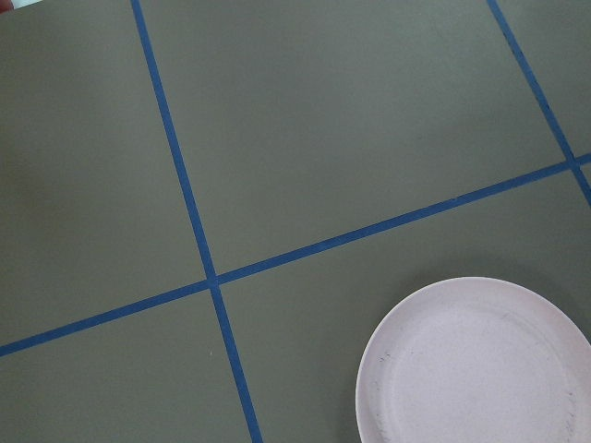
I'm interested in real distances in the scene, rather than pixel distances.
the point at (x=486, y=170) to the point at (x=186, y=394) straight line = 38.5 centimetres.
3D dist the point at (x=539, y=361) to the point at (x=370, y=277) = 17.8 centimetres.
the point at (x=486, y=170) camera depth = 45.8 centimetres.
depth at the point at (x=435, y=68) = 48.4 centimetres.
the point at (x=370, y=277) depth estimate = 44.0 centimetres.
